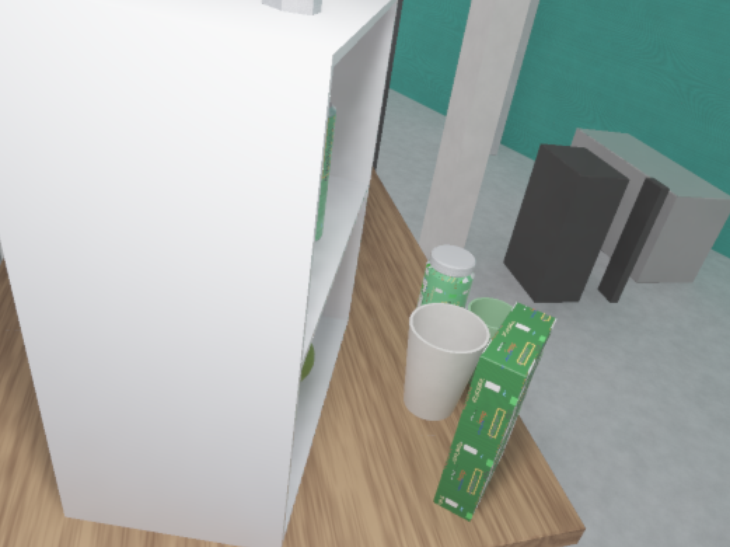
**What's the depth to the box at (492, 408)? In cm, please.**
45.9 cm

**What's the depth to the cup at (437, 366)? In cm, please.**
58.2 cm

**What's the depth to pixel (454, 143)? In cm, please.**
212.0 cm

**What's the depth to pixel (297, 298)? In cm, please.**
34.7 cm

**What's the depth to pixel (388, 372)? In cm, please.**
69.7 cm

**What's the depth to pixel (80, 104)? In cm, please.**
30.5 cm

